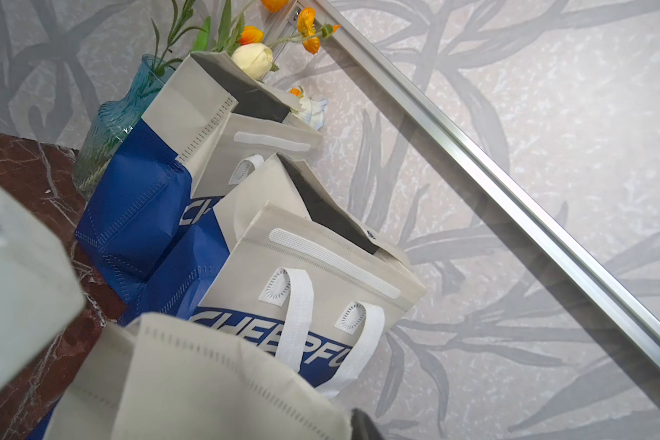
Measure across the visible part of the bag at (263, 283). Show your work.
Physical span ~ 19.2 cm
Edge pixels: (193, 226), (364, 365)
Span in pixels = sqrt((364 - 193)**2 + (365 - 226)**2) = 220 px
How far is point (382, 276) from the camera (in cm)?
27.3
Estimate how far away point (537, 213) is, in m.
0.372
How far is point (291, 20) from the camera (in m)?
0.556
